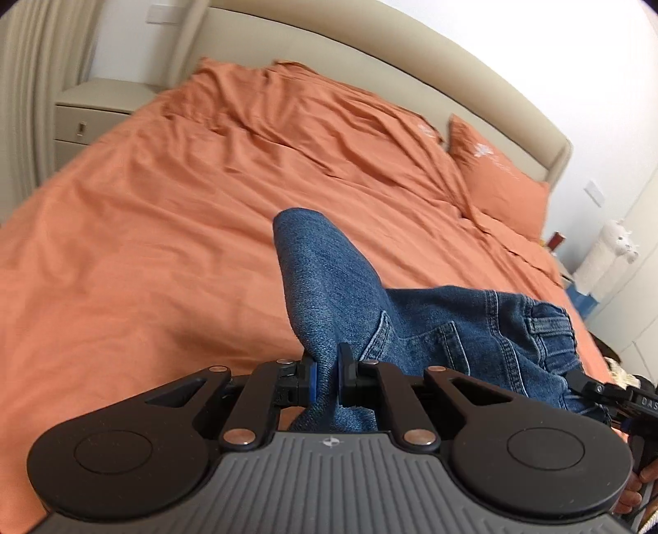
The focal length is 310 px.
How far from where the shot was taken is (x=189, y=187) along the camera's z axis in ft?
1.495

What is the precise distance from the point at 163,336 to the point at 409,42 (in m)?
1.218

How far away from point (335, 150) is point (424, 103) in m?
0.566

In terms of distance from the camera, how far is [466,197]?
0.930 m

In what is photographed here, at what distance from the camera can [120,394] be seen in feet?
0.738

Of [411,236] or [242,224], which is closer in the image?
[242,224]

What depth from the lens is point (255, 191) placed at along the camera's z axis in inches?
20.92

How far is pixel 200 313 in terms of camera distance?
0.332 meters

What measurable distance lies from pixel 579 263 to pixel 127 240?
8.910 feet

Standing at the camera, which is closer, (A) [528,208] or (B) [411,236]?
(B) [411,236]

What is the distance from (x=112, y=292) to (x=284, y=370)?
0.302 meters

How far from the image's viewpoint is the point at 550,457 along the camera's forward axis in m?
0.043

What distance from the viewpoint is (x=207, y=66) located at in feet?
2.385

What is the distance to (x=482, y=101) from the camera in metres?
1.035

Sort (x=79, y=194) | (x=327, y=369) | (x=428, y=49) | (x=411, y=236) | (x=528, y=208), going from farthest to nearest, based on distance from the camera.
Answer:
(x=528, y=208), (x=428, y=49), (x=411, y=236), (x=79, y=194), (x=327, y=369)

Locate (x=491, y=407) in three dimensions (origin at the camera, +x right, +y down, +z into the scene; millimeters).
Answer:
(43, 35, 66)

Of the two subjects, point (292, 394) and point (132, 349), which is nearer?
point (292, 394)

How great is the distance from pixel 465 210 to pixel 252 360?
0.881 m

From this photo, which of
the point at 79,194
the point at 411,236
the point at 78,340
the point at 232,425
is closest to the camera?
the point at 232,425

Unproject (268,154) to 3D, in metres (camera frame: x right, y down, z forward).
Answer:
(-0.139, -0.284, 0.673)

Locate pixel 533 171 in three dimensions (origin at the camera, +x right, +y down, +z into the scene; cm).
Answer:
(106.6, -53.5, 124.8)

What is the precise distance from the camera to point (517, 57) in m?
0.907

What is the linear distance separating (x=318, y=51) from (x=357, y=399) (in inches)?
45.46
